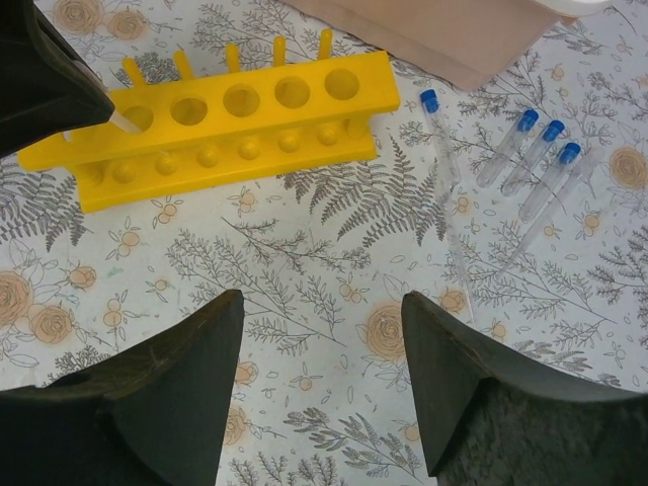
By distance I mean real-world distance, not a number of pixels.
What is the Euclidean distance between the spot at pixel (120, 303) and the spot at pixel (42, 354)? Tell me briefly.
approx 2.5 in
Pick the nearer of the spot at pixel (42, 354) and the spot at pixel (135, 398). Tell me briefly.
The spot at pixel (135, 398) is nearer the lens.
What's the 3D distance the spot at pixel (29, 345) to the spot at pixel (605, 433)? Tell me briefly.
Around 14.4 in.
Can you tell how far the spot at pixel (29, 345) is from the camera? Tell me briefly.
About 12.3 in from the camera.
